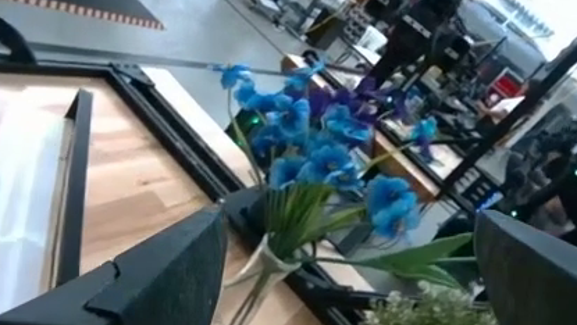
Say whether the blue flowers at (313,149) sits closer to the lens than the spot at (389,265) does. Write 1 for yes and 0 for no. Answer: 1
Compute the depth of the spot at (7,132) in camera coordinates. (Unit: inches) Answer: It's 13.5 inches away.
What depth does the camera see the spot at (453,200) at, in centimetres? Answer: Its depth is about 171.3 centimetres.
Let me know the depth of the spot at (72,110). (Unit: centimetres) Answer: The camera is 38.8 centimetres from the spot at (72,110).
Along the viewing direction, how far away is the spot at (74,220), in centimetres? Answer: Depth: 27.6 centimetres.
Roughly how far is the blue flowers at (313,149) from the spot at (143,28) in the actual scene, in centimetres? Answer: Approximately 340.4 centimetres.
